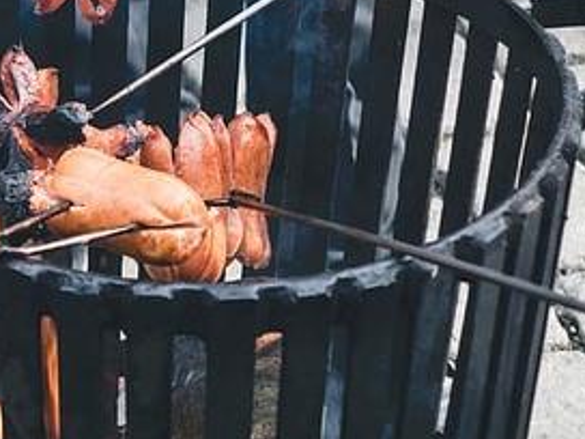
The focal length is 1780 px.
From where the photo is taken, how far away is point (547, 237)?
2094 millimetres

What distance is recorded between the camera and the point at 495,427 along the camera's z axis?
7.12ft

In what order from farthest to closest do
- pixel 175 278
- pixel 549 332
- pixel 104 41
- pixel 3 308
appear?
pixel 549 332
pixel 104 41
pixel 175 278
pixel 3 308

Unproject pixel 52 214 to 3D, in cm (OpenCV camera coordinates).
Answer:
(-27, -1, 201)

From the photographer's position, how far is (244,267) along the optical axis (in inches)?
113

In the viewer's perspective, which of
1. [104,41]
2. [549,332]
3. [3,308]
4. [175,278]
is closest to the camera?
[3,308]

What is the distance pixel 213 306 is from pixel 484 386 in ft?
1.43

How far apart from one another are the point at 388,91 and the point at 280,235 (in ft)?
1.51

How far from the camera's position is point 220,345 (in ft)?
6.12

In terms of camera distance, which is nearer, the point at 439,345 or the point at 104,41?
the point at 439,345

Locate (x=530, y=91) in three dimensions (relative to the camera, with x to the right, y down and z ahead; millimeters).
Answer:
(305, -166, 2344)

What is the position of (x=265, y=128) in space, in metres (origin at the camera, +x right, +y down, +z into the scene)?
(-0.04, -0.12, 2.41)

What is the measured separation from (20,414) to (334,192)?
91 centimetres

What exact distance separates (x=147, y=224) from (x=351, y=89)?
43.2 inches

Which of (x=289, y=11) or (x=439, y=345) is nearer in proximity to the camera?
(x=439, y=345)

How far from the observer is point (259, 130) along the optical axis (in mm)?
2412

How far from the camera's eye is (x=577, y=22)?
2.44m

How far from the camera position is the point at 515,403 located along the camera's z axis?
221 cm

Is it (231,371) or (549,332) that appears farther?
(549,332)

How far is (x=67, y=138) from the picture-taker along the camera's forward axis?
7.31ft

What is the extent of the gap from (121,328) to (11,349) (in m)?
0.13

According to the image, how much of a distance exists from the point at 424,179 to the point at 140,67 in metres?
0.81

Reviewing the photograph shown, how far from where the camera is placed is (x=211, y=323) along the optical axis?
6.05 ft
